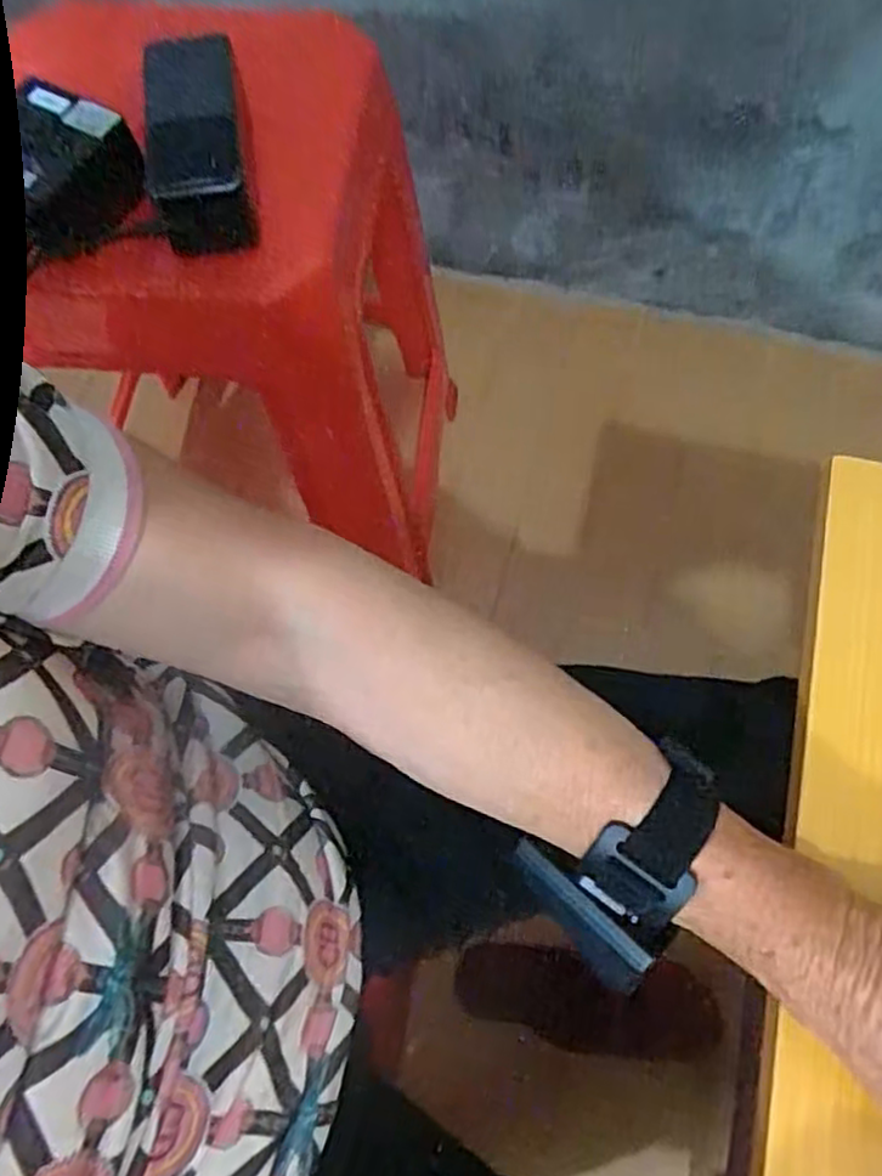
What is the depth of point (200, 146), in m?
0.488
